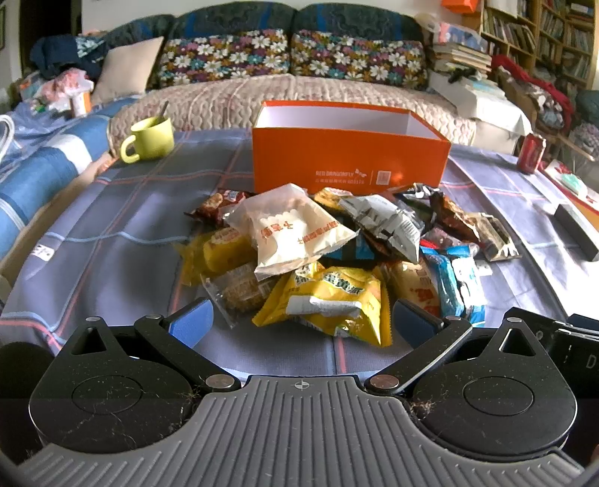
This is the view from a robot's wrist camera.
The yellow packet near <330, 299> is how far from the camera? Round it. (Use None if it's out of view.)
=> around 0.22 m
